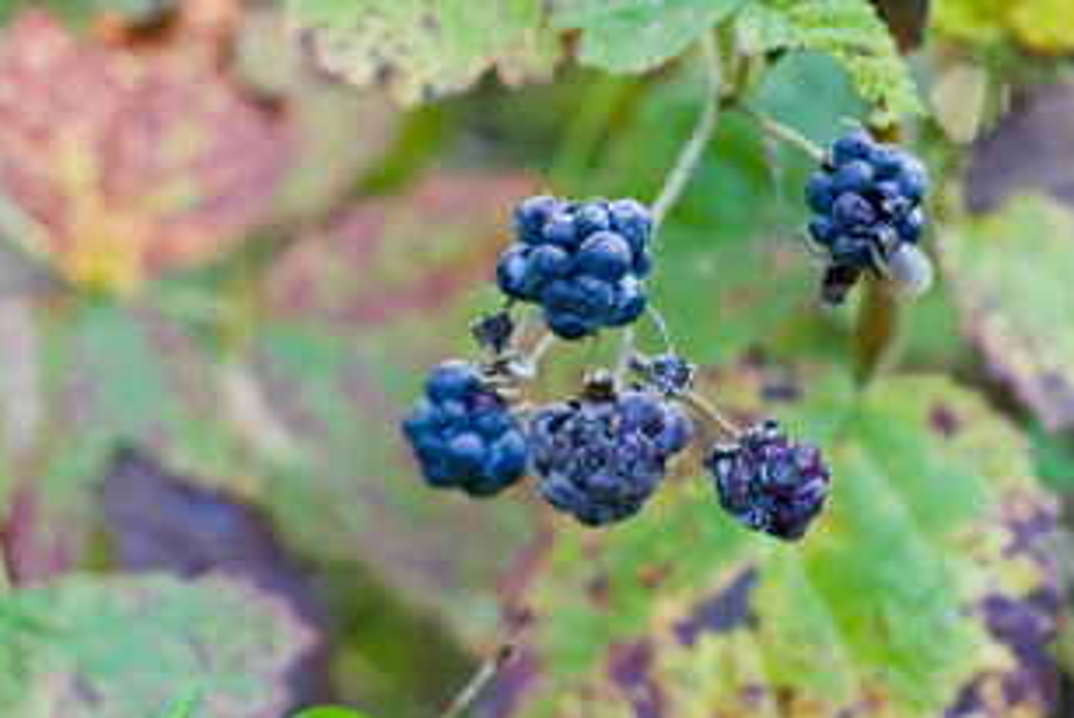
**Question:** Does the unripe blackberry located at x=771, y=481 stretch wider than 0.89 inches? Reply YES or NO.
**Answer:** NO

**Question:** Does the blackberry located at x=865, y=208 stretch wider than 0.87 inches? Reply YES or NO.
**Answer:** NO

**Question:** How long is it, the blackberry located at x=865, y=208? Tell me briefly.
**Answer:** Maybe 0.6 inches.

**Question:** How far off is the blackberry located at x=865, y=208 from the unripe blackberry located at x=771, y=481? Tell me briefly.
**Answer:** Around 1.0 inches, point to point.

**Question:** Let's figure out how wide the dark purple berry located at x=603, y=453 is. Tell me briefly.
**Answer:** Just about 0.6 inches.

